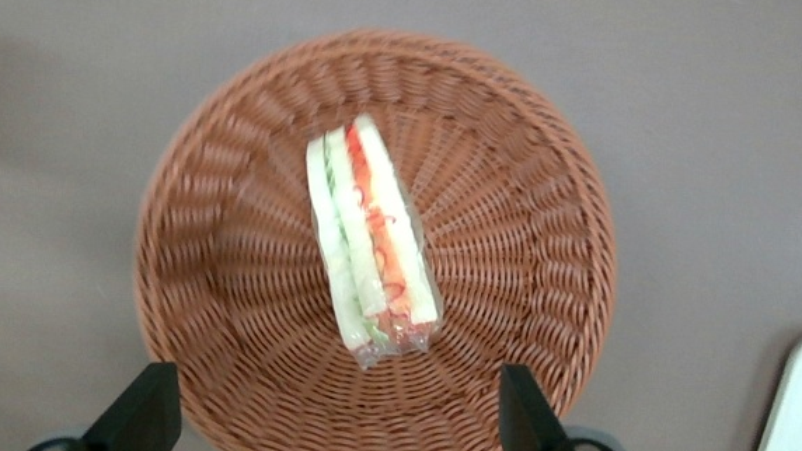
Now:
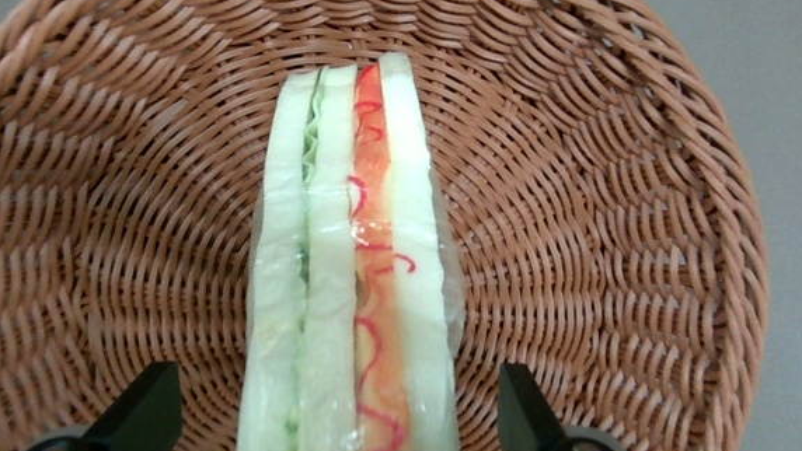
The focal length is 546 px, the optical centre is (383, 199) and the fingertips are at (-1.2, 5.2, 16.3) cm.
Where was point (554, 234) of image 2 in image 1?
[485, 190]
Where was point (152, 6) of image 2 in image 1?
[229, 128]
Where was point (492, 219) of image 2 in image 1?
[445, 190]
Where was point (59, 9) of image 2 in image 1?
[187, 147]
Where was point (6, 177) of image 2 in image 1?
[176, 240]
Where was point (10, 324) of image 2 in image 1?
[194, 320]
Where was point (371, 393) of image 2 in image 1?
[387, 276]
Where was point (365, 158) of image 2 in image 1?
[359, 176]
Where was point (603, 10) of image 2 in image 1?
[462, 64]
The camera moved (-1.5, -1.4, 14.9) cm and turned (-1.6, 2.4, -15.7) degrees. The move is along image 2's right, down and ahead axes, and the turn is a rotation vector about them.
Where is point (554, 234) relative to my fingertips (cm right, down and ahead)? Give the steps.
In image 1: (485, 190)
Lens distortion: small
Without the rotation = (485, 190) rotated by (1.6, -2.4, 15.7) degrees = (463, 200)
Parallax in x = 463 - 554 = -91 px
Pixels from centre = 463 - 383 = 80 px
Depth = (focal length * move right - pixels from centre * move ahead) / parallax = (546 * (-1.5) - 80 * 14.9) / (-91) = (-819 - 1192) / (-91) = -2011 / (-91) = 22.1 cm
Right of the camera = (x - centre x) * depth / focal length = (554 - 383) * 22.1 / 546 = 6.9 cm
Down from the camera = (y - centre y) * depth / focal length = (234 - 199) * 22.1 / 546 = 1.4 cm
From the fingertips = (right, down, depth) - fingertips = (6.9, 1.4, 22.1) - (-1.2, 5.2, 16.3) = (8.1, -3.8, 5.8) cm
Between the fingers? no
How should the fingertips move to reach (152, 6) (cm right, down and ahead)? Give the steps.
In image 1: (229, 128)
Lens distortion: small
Without the rotation = (229, 128) rotated by (1.6, -2.4, 15.7) degrees = (231, 69)
Parallax in x = 231 - 152 = 79 px
Pixels from centre = 231 - 383 = -152 px
Depth = (focal length * move right - pixels from centre * move ahead) / parallax = (546 * (-1.5) - (-152) * 14.9) / 79 = (-819 - (-2264.8)) / 79 = 1445.8 / 79 = 18.3 cm
Right of the camera = (x - centre x) * depth / focal length = (152 - 383) * 18.3 / 546 = -7.7 cm
Down from the camera = (y - centre y) * depth / focal length = (6 - 199) * 18.3 / 546 = -6.5 cm
From the fingertips = (right, down, depth) - fingertips = (-7.7, -6.5, 18.3) - (-1.2, 5.2, 16.3) = (-6.5, -11.7, 2.0) cm
Between the fingers? no
